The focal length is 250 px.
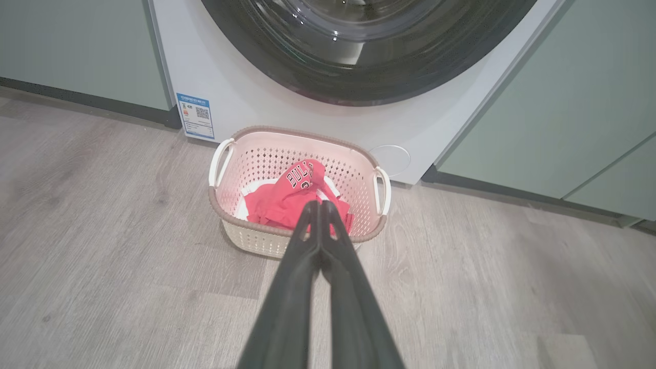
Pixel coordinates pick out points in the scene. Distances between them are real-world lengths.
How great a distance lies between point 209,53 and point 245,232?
332 mm

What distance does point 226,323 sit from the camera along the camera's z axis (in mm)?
416

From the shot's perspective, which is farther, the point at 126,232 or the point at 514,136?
the point at 514,136

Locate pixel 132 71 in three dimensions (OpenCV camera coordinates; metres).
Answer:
(-0.403, -0.253, 0.499)

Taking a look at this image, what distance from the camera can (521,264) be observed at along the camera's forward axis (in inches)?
25.37

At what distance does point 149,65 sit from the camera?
0.487m

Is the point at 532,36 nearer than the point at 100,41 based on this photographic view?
Yes

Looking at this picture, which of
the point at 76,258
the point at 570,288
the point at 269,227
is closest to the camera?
the point at 269,227

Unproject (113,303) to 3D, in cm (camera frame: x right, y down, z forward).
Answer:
(-35.5, 18.0, 39.6)

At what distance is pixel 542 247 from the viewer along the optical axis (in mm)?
702

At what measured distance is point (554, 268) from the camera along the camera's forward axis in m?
0.660

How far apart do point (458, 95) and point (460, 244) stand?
0.372m

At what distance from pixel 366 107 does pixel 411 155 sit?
0.577ft

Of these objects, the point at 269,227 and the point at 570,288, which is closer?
the point at 269,227

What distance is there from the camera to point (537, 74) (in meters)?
0.443

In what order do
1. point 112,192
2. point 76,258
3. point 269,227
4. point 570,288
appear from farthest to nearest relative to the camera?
point 570,288 > point 112,192 > point 76,258 > point 269,227

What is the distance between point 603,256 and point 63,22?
58.41 inches

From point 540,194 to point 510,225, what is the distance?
0.395 feet

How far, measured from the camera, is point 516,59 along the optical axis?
1.415ft

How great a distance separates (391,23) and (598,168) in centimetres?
66.8

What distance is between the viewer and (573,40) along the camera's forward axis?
0.393 meters

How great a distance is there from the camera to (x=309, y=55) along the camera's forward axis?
41.0 centimetres

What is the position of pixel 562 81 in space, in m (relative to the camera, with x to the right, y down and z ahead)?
(0.441, -0.212, 0.450)
